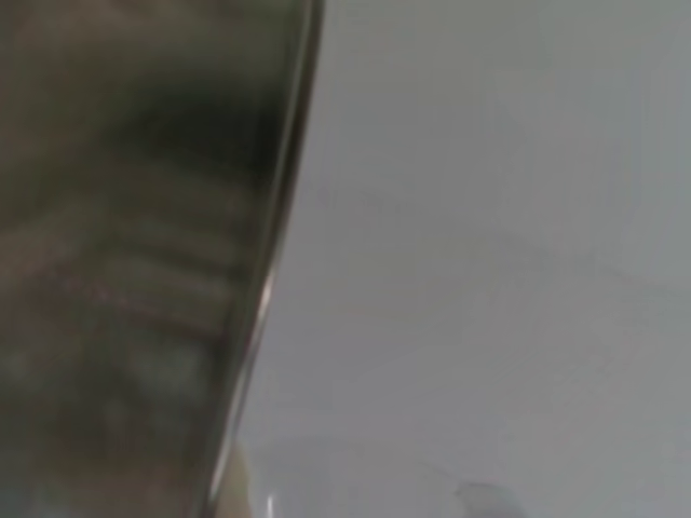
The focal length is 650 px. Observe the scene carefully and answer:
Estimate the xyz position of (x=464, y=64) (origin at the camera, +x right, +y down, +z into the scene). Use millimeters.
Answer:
(79, -138, 462)

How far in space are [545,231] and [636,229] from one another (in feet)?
0.215

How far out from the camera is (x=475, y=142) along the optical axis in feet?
1.552

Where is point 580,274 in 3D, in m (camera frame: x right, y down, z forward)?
(0.167, 0.010, 0.483)

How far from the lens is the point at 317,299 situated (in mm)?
470

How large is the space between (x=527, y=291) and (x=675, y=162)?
0.142m

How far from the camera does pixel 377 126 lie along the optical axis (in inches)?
18.59

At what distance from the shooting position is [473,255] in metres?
0.479

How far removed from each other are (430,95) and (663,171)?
0.178m

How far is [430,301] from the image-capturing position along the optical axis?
472mm

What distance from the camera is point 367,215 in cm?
47.6

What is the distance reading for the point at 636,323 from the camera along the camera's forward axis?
1.562 ft

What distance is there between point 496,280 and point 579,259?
64 mm

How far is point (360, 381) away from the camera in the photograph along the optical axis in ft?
1.517

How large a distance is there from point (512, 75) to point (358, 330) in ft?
0.692

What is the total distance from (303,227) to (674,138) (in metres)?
0.274

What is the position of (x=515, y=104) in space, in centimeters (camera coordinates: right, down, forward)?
(11.6, -11.2, 46.8)

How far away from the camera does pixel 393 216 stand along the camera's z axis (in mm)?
477
